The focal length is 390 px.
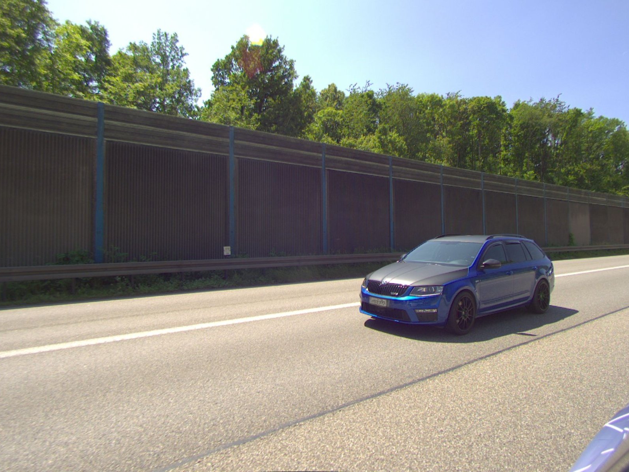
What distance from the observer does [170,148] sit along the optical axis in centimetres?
1191

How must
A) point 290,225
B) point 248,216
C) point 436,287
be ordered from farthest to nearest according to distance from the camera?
point 290,225
point 248,216
point 436,287

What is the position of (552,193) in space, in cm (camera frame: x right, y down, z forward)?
(1700, -290, 2827)

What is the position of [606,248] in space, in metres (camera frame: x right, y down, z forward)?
(22.92, 0.95, 31.36)

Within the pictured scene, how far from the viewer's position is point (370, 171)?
17262mm

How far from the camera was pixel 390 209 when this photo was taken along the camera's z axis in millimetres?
17872

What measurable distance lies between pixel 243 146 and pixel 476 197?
14.4m

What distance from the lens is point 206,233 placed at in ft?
41.0

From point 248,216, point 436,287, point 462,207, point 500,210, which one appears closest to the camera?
point 436,287

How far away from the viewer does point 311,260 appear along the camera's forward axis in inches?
522

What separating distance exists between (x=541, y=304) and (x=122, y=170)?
1082cm

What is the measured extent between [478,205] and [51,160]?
20.2 m

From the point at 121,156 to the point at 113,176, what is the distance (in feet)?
2.07

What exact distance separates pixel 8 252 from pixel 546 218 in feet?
97.6

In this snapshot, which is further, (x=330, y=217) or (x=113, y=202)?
(x=330, y=217)

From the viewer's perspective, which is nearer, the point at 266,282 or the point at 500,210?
the point at 266,282

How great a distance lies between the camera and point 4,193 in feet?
30.8

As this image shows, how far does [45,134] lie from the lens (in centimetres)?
989

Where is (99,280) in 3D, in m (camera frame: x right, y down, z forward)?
(-5.45, 1.08, 9.77)

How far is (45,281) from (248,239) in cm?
594

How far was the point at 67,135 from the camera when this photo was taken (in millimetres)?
10265

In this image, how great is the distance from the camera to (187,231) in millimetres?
12138

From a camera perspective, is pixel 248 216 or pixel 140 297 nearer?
pixel 140 297
